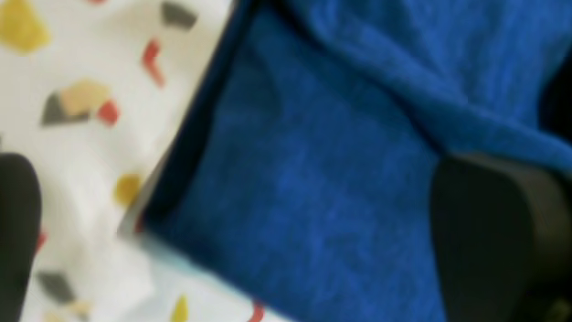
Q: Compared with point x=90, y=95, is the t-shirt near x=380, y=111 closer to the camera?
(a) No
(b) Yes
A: (a)
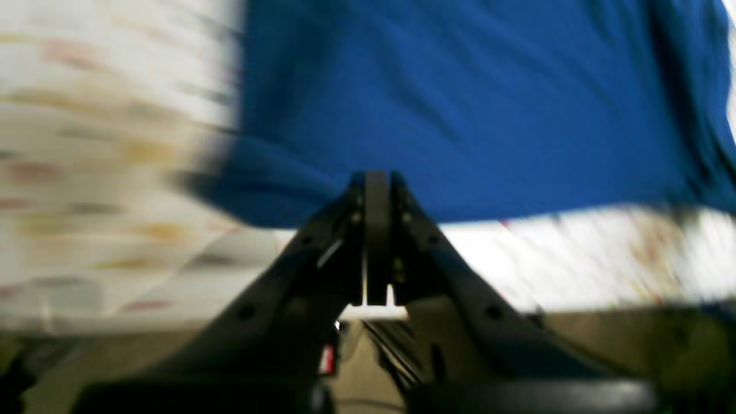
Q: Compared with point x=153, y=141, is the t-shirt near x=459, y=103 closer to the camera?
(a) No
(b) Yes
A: (a)
